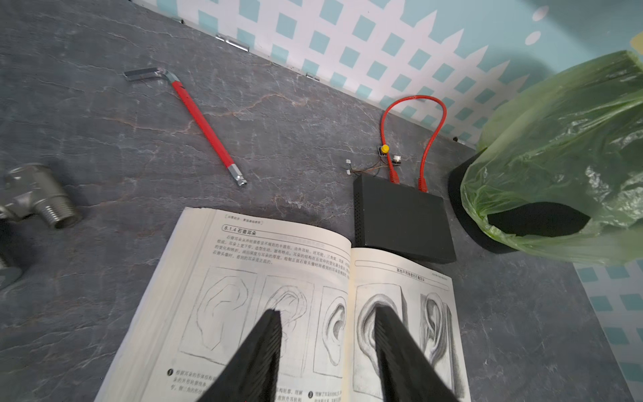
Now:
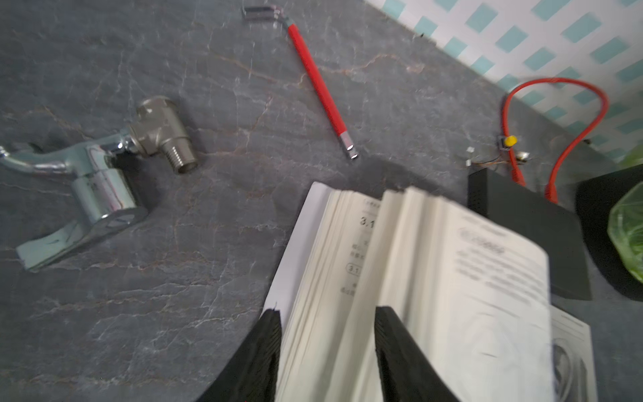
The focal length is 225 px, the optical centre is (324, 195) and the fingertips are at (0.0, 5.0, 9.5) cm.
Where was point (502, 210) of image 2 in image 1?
[376, 206]
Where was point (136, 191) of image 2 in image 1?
[6, 254]
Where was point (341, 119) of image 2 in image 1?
[229, 154]
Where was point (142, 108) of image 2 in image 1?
[9, 176]
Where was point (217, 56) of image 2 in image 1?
[98, 117]
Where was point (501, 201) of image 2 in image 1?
[375, 199]
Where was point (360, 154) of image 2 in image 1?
[251, 181]
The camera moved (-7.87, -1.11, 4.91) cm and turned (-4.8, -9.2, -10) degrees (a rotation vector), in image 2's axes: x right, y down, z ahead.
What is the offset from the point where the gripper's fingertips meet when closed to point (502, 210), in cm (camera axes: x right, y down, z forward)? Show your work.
In image 1: (376, 206)
Lens distortion: small
Corrected for the turn = (376, 206) rotated by (4.8, 9.2, 10) degrees = (414, 200)
Shift in x = 414 - 502 = -88 px
Pixels from centre = 414 - 324 = 90 px
Depth = (focal length · move right - pixels from centre · move ahead) / shift = (225 · (-7.87) - 90 · 4.91) / (-88) = (-1770.75 - 441.9) / (-88) = -2212.65 / (-88) = 25.1 cm
Right of the camera = (x - centre x) · depth / focal length = (502 - 324) · 25.1 / 225 = 19.9 cm
Down from the camera = (y - centre y) · depth / focal length = (210 - 195) · 25.1 / 225 = 1.7 cm
Offset = (right, down, depth) - fingertips = (19.9, 1.7, 25.1) - (0.0, 5.0, 9.5) = (19.9, -3.3, 15.6) cm
Between the fingers? no
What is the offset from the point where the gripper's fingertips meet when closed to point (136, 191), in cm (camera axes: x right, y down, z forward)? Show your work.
In image 1: (6, 254)
Lens distortion: small
Corrected for the turn = (6, 254) rotated by (4.8, 9.2, 10) degrees = (94, 183)
Shift in x = 94 - 136 = -42 px
Pixels from centre = 94 - 324 = -230 px
Depth = (focal length · move right - pixels from centre · move ahead) / shift = (225 · (-7.87) - (-230) · 4.91) / (-42) = (-1770.75 - (-1129.3)) / (-42) = -641.45 / (-42) = 15.3 cm
Right of the camera = (x - centre x) · depth / focal length = (136 - 324) · 15.3 / 225 = -12.8 cm
Down from the camera = (y - centre y) · depth / focal length = (191 - 195) · 15.3 / 225 = -0.3 cm
Offset = (right, down, depth) - fingertips = (-12.8, -0.3, 15.3) - (0.0, 5.0, 9.5) = (-12.8, -5.3, 5.8) cm
Between the fingers? no
